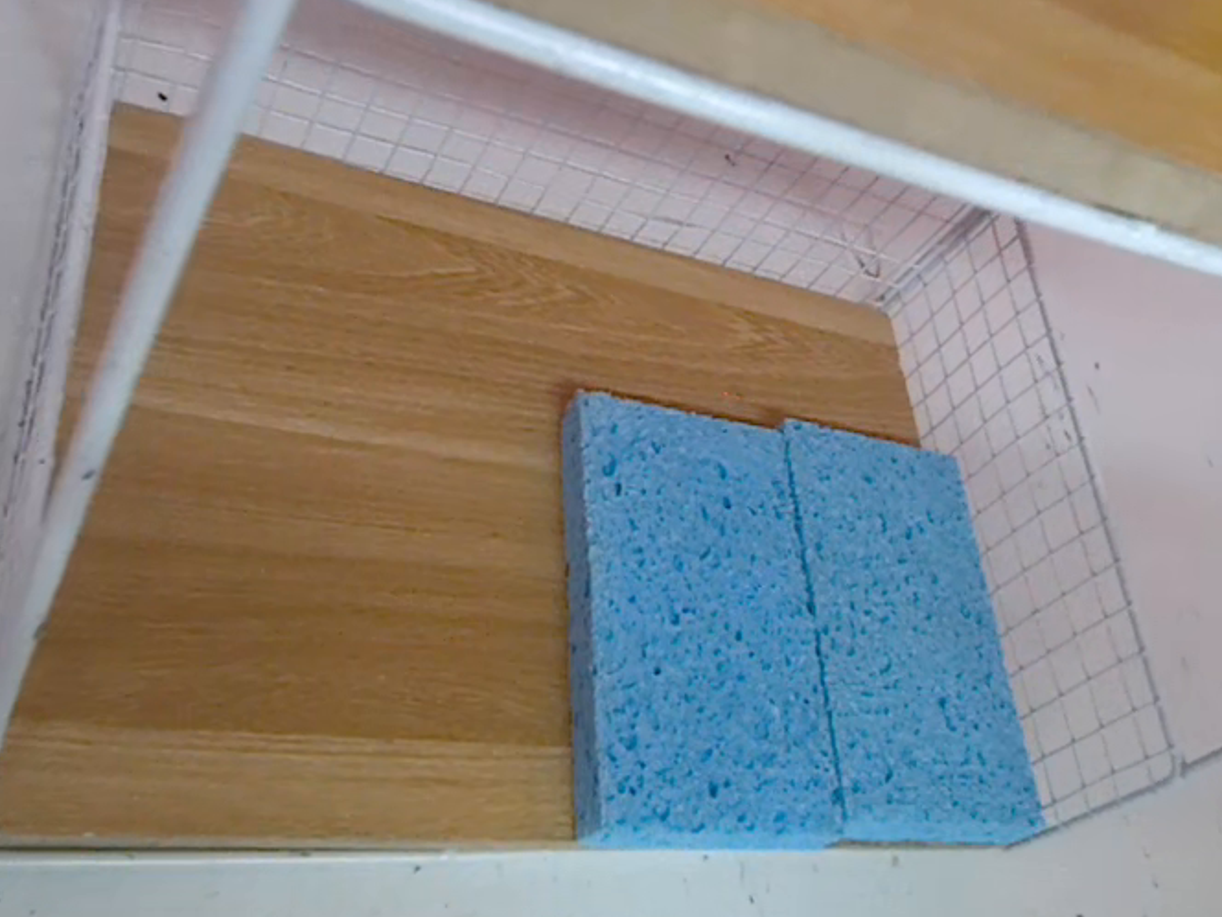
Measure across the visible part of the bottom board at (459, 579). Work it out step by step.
True span ≈ 19.3 cm
Edges: (386, 846), (557, 223)
Span in pixels = √((557 - 386)² + (846 - 223)²) = 646 px
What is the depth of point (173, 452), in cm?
31.0
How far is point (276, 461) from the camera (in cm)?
32.2
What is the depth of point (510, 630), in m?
0.333
